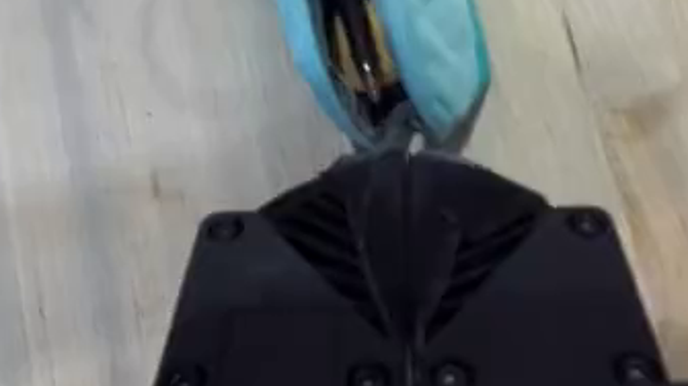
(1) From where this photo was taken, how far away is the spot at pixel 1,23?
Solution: 37.9 cm
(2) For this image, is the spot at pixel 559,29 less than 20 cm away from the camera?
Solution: No
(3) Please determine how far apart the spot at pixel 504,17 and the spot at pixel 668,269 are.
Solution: 14.0 cm
